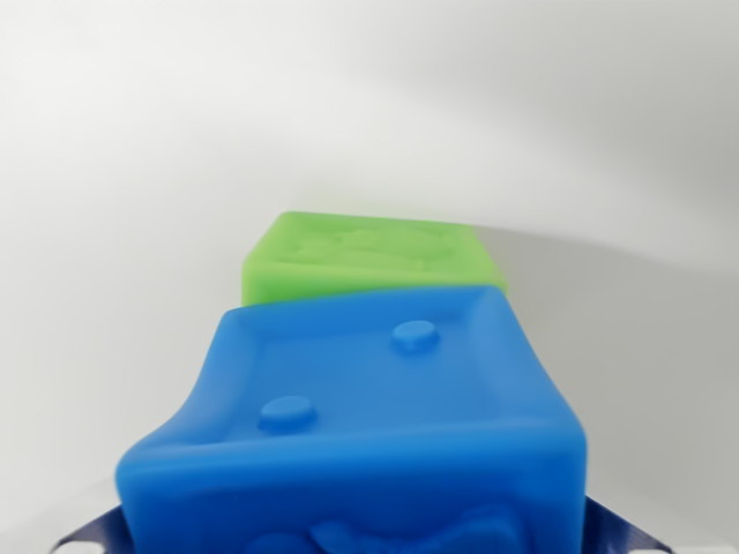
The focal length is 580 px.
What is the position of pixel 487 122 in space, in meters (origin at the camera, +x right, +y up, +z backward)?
(0.029, 0.041, -0.154)

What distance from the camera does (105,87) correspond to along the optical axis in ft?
0.498

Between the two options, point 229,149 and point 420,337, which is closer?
point 420,337

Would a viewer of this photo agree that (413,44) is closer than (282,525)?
No

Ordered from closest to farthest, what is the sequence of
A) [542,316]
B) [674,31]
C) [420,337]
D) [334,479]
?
[334,479]
[420,337]
[674,31]
[542,316]

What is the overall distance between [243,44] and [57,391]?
11.7cm

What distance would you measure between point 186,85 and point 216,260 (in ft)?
0.154

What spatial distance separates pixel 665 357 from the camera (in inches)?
6.83

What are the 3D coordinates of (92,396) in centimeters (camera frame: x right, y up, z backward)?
(-8.7, -3.6, -17.9)

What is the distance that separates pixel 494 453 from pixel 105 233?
0.437 ft

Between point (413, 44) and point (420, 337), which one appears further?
point (413, 44)

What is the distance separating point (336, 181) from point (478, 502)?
0.104 meters

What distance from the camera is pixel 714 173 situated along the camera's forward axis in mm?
157

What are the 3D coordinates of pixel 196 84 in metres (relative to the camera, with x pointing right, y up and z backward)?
(-0.047, 0.050, -0.152)

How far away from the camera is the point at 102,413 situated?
0.594 ft

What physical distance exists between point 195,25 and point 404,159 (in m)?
0.062

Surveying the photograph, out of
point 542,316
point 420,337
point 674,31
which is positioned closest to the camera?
point 420,337

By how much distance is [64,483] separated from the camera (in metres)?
0.189

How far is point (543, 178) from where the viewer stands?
15.8 cm

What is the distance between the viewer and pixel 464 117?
0.153 metres

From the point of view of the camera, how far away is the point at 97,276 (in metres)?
0.168

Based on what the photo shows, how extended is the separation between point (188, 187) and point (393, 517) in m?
0.115

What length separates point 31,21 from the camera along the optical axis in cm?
14.7
